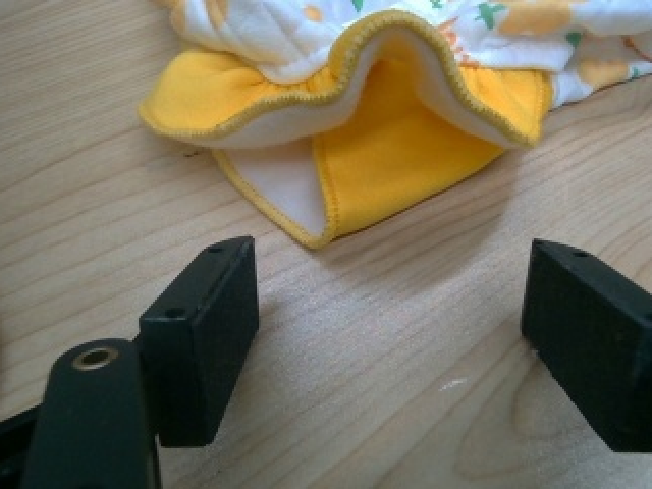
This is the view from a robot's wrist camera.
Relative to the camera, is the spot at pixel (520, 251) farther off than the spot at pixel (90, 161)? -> no
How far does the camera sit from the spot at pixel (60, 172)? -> 5.2 inches
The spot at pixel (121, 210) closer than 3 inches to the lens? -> no
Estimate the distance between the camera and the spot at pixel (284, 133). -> 4.3 inches
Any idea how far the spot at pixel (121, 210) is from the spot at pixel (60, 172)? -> 1.0 inches
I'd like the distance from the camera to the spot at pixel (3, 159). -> 5.3 inches
